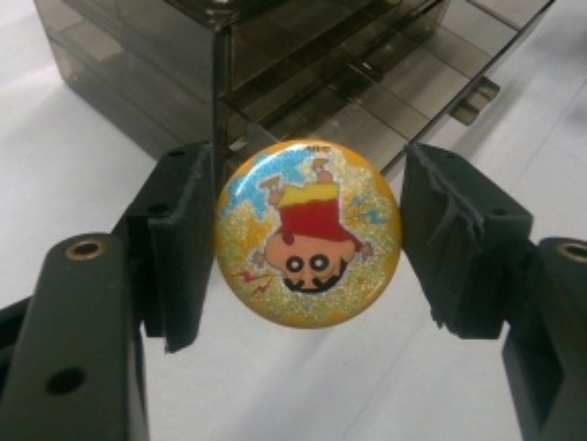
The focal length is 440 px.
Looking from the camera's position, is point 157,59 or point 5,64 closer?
point 157,59

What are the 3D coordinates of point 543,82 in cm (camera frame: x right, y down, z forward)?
(18.3, -10.2, 32.8)

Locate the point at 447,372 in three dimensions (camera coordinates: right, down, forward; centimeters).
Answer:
(6.8, 6.7, 19.7)

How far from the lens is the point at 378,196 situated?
0.097 meters

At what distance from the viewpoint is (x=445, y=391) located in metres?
0.192

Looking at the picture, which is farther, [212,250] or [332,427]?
[332,427]

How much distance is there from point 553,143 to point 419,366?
188 millimetres

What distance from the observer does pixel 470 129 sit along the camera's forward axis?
0.288 metres

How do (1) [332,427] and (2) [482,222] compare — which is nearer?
(2) [482,222]

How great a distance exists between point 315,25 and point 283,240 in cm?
13.5

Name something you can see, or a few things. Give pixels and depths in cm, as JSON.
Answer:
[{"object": "round cartoon badge", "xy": [307, 232], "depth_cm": 9.4}, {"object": "smoky drawer box", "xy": [295, 45], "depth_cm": 19.1}]

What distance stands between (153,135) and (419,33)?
214 millimetres

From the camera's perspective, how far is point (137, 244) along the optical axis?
8.0cm

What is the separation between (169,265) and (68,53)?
0.664ft

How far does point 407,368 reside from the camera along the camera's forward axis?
0.195 meters

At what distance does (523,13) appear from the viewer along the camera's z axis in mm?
286

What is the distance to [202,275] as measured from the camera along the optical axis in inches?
3.60

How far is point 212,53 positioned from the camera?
0.480 ft
